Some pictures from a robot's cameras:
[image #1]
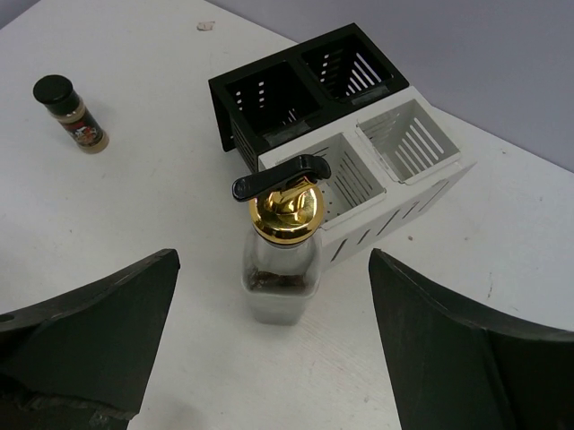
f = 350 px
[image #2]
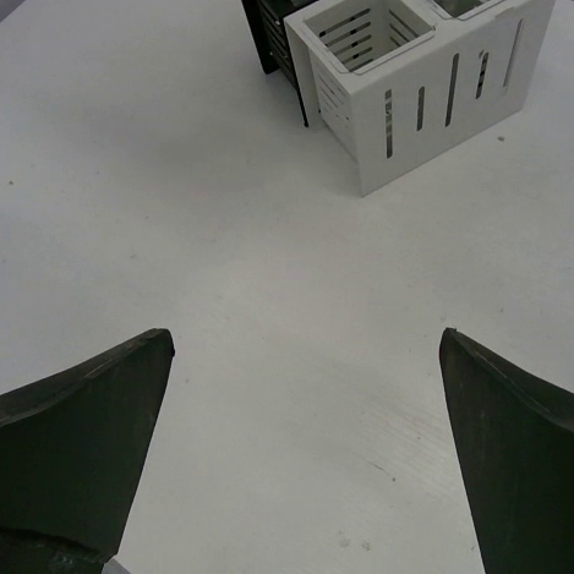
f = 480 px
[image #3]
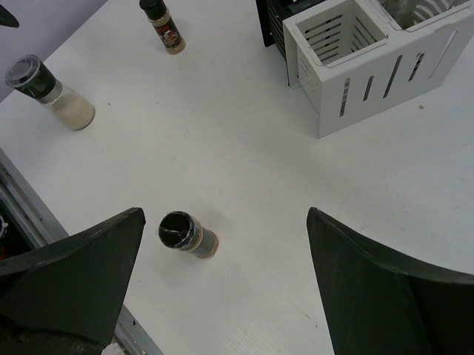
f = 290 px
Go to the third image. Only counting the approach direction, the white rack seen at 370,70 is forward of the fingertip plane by 8.8 inches.
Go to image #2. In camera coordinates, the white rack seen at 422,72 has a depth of 14.4 inches.
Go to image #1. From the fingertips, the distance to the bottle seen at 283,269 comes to 2.6 inches.
